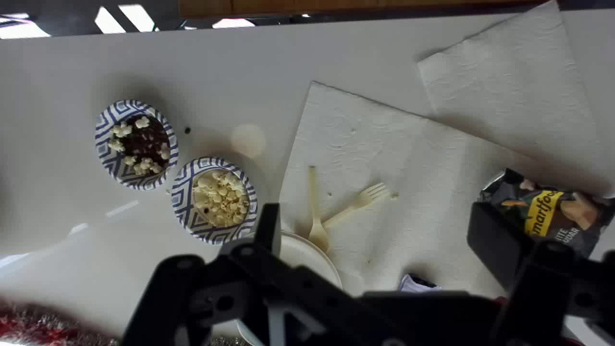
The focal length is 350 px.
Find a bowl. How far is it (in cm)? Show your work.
Location: (127, 108)
Edges: (106, 108), (165, 180)
Size in pixels = √((165 − 106)² + (180 − 108)²) = 93 px
True size ≈ 15.0 cm
Depth = focal length × true size / size in pixels = 350 × 15.0 / 93 = 56.5 cm
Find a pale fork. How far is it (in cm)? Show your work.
Location: (376, 191)
Edges: (330, 217), (386, 187)
Size in pixels = √((386 − 330)² + (217 − 187)²) = 64 px
True size ≈ 10.2 cm
Depth = focal length × true size / size in pixels = 350 × 10.2 / 64 = 55.8 cm
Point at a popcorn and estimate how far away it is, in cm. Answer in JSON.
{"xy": [141, 123], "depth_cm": 59.2}
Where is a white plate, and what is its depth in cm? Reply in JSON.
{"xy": [300, 253], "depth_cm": 59.5}
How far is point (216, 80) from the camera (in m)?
0.559
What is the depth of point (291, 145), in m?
0.560
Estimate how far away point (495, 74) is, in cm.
47.5
